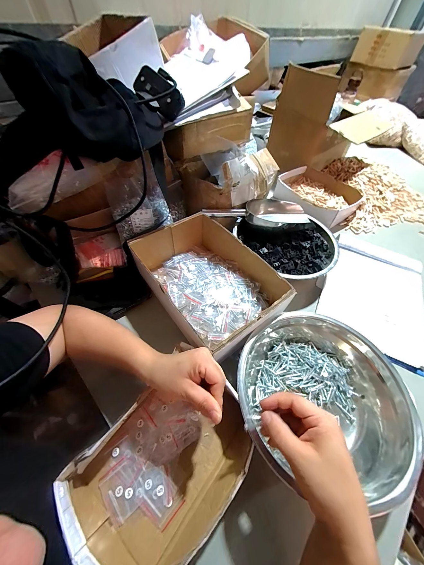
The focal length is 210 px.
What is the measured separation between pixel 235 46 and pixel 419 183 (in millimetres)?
886

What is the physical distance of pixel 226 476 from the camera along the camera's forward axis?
0.272 metres

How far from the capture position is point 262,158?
52.2cm

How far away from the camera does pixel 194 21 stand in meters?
0.556

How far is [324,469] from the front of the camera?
0.188 meters

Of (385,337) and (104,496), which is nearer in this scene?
(104,496)

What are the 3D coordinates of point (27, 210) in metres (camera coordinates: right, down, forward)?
(-0.294, -0.115, 0.326)

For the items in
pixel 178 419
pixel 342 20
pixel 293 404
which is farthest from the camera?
pixel 342 20

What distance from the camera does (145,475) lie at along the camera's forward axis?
0.284m

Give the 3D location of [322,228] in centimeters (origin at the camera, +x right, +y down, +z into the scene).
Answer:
(28.1, -13.7, 52.1)

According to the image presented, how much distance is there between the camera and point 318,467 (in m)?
0.190

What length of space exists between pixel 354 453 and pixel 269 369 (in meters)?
0.157

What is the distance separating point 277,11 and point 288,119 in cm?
37.9

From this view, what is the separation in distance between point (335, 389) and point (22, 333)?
0.483 m

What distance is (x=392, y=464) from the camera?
0.266 metres

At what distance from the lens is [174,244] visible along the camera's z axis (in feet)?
1.609

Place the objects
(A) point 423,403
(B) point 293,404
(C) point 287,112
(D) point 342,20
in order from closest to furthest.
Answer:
(B) point 293,404 < (A) point 423,403 < (C) point 287,112 < (D) point 342,20

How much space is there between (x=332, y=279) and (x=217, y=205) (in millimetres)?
333

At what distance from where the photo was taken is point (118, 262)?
0.499 metres

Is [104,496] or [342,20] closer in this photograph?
[104,496]

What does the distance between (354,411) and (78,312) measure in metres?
0.491

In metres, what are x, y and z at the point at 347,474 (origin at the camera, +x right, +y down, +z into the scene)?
(0.122, 0.174, 0.185)

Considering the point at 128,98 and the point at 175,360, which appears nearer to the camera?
the point at 175,360
